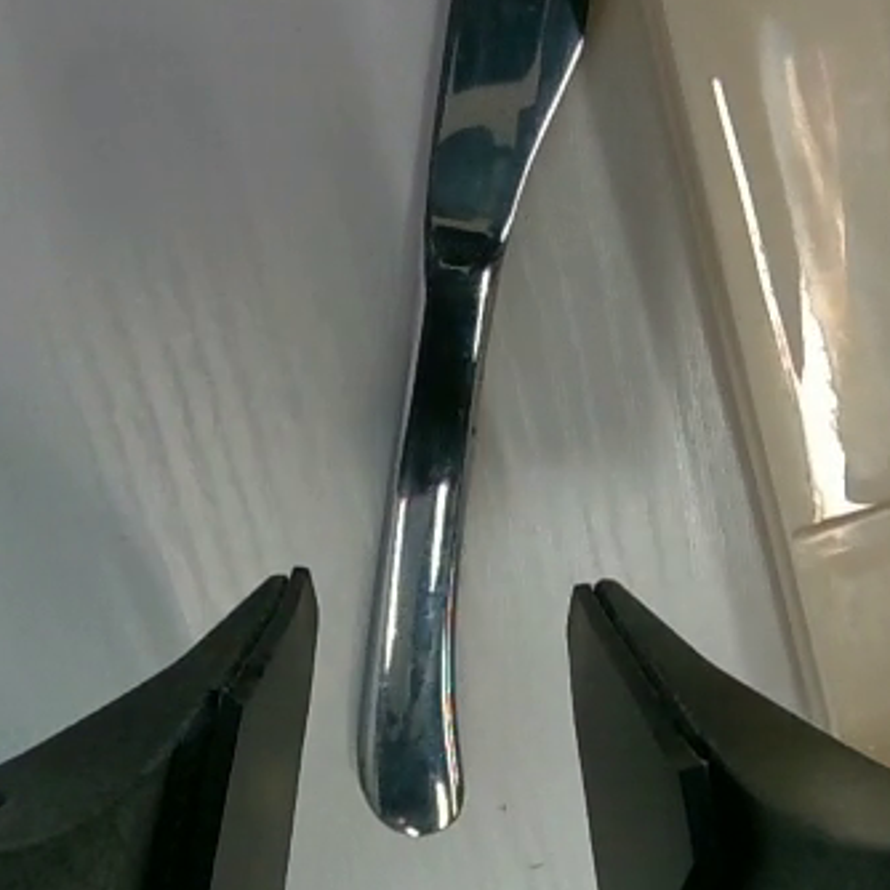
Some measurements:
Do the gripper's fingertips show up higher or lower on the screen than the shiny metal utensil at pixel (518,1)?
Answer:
lower
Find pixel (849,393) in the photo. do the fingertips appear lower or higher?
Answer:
lower
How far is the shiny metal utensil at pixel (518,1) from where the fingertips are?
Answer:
8.3 cm
